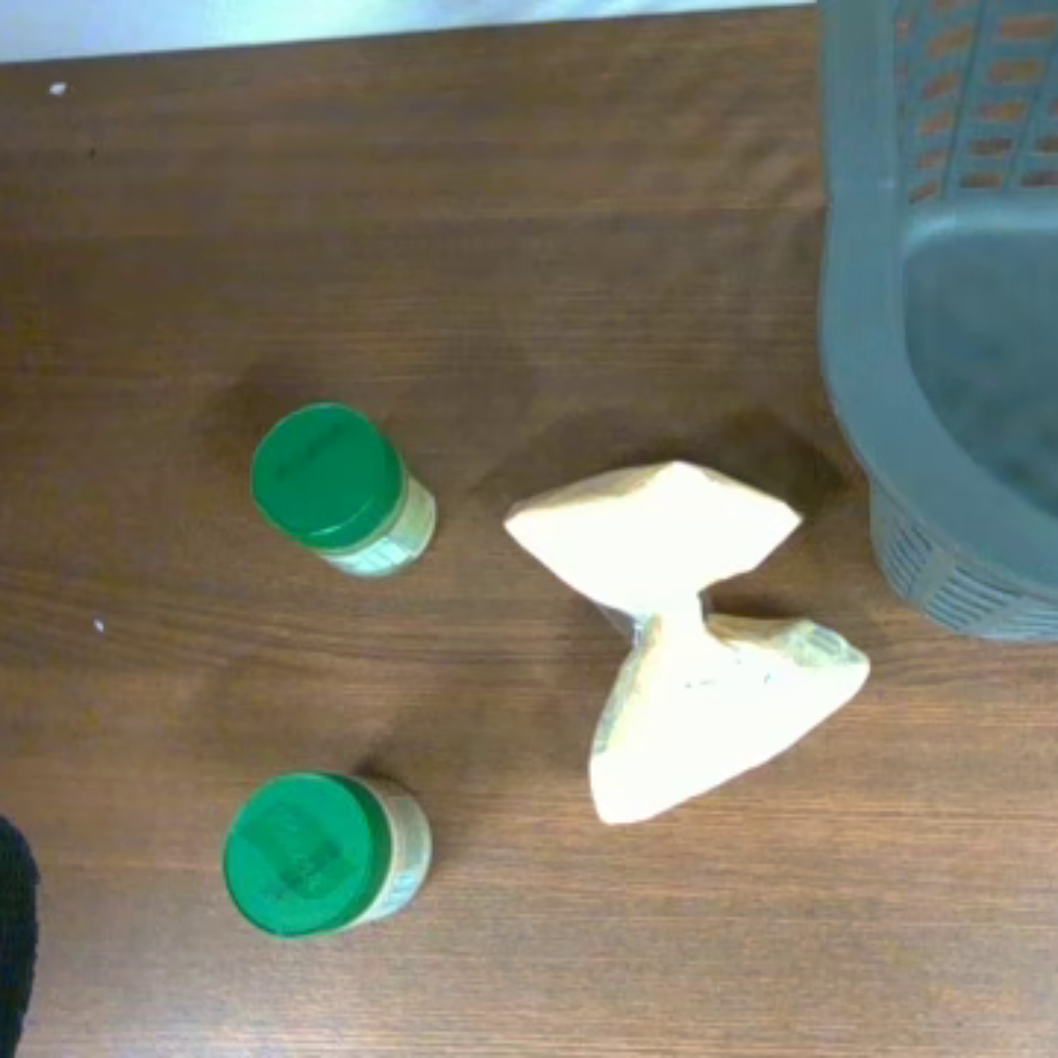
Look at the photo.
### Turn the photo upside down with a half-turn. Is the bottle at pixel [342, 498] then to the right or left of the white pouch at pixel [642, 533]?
Right.

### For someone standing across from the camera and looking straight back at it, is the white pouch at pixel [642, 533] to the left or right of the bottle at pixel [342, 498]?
Left.

